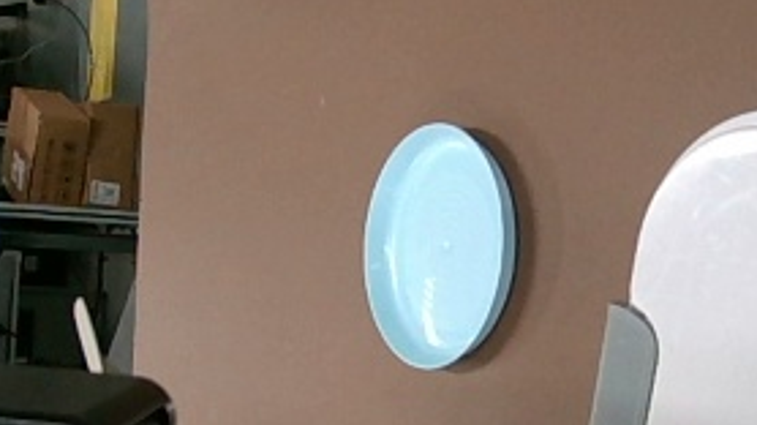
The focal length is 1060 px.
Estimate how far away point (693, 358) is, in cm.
40.7
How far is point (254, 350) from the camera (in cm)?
107.3
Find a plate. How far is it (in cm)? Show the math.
Position in the image: (439, 235)
Endpoints: (441, 123), (441, 366)
Apparent size = 366 - 123 = 243 px
Actual size ≈ 18.0 cm
Distance = focal length * actual size / apparent size = 1060 * 18.0 / 243 = 78.5 cm
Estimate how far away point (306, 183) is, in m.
0.993
